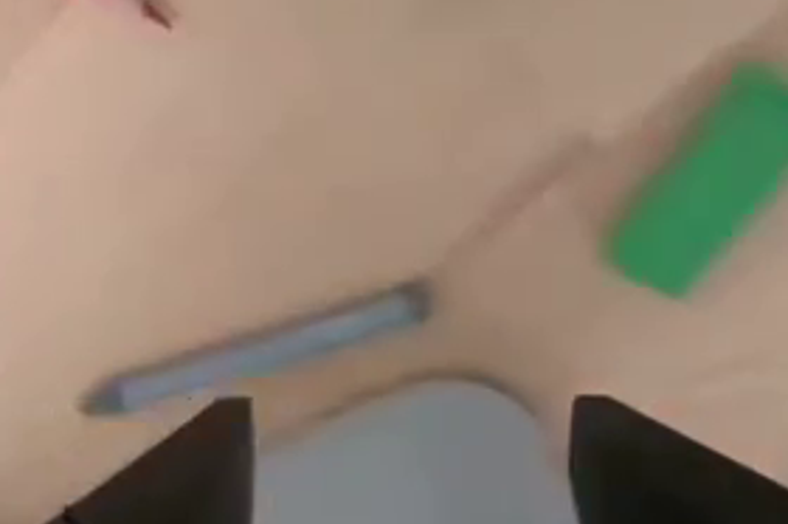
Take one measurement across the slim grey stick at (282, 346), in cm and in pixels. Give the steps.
Actual size ≈ 9.0 cm
Edges: (84, 409), (433, 298)
Apparent size = √((433 − 84)² + (409 − 298)²) = 366 px
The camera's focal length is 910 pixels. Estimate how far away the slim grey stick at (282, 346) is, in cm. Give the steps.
Depth = focal length × actual size ÷ apparent size = 910 × 9.0 ÷ 366 = 22.4 cm
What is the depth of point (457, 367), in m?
0.217
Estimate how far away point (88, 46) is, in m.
0.178
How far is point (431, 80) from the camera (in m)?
0.180
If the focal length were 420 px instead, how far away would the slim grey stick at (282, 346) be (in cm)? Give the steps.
Depth = focal length × actual size ÷ apparent size = 420 × 9.0 ÷ 366 = 10.3 cm
